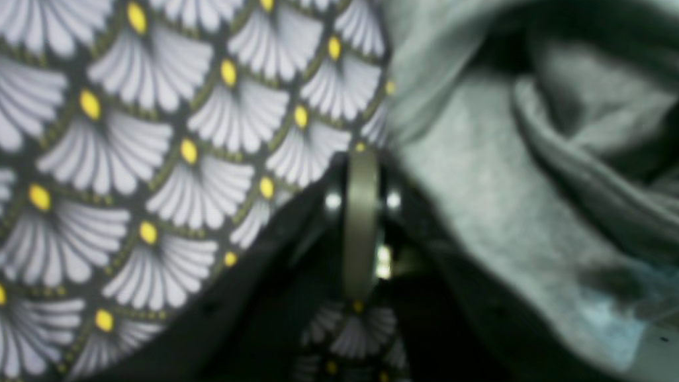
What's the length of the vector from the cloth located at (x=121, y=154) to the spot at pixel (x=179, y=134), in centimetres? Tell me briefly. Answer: Straight-line distance, the cloth located at (x=121, y=154) to the spot at pixel (x=179, y=134): 1.7 centimetres.
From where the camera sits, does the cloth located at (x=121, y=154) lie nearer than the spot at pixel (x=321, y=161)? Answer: yes
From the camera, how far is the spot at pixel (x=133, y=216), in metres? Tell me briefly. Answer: Relative to the camera, the spot at pixel (x=133, y=216) sits at a depth of 0.108 metres.
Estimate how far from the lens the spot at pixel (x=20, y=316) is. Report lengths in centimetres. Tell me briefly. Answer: The distance between the lens and the spot at pixel (x=20, y=316) is 9.9 centimetres.
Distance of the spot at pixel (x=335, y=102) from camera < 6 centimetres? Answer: no
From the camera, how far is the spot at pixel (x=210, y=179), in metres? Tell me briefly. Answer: The spot at pixel (x=210, y=179) appears at a camera distance of 0.115 metres.
